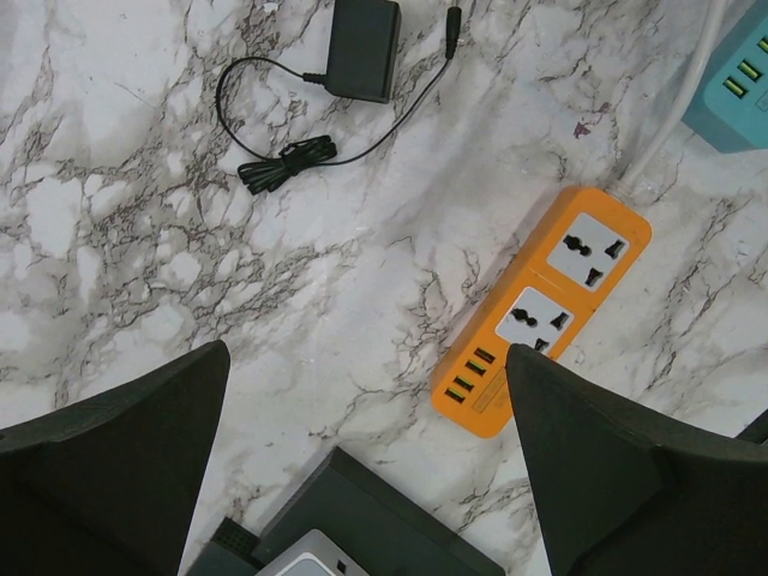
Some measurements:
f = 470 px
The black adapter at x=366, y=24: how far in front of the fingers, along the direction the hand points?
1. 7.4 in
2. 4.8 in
1.
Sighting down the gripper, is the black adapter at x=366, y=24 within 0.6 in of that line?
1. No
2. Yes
1.
